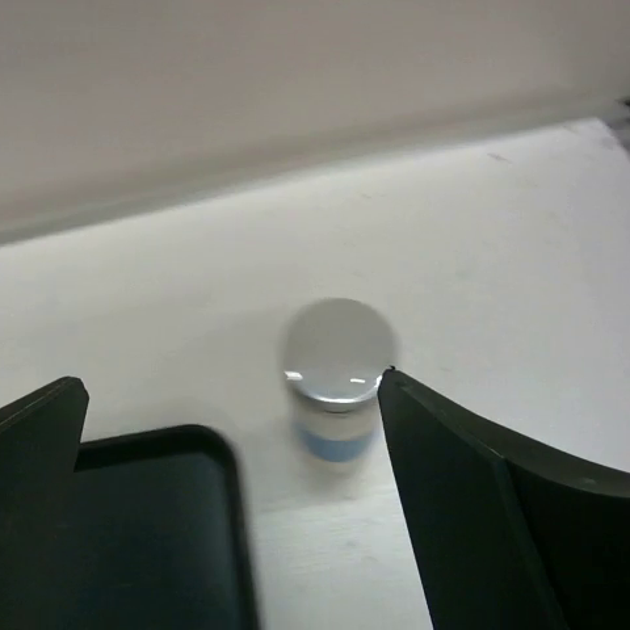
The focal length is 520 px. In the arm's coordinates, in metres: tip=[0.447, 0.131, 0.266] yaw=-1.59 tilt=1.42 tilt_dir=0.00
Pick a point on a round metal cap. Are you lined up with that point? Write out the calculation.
Round metal cap: at (340, 348)
Where the gripper would land if lowered vertically: (297, 530)
Gap right in the picture: about 0.037 m
Gap up in the picture: about 0.061 m
Picture right, in the arm's axes = (cos(yaw), sin(yaw)) = (cos(-1.59), sin(-1.59)) = (-0.019, -1.000)
Picture up, in the arm's axes = (-sin(yaw), cos(yaw)) = (1.000, -0.019)
Move = gap right * picture right + gap up * picture up = 0.037 * (-0.019, -1.000) + 0.061 * (1.000, -0.019) = (0.060, -0.038) m
Target = tip + move = (0.447, 0.131) + (0.060, -0.038) = (0.507, 0.093) m
Distance to move = sqrt(0.060^2 + (-0.038)^2) = 0.071 m
Lined up (within 0.02 m)? 0.071 >= 0.02, so no
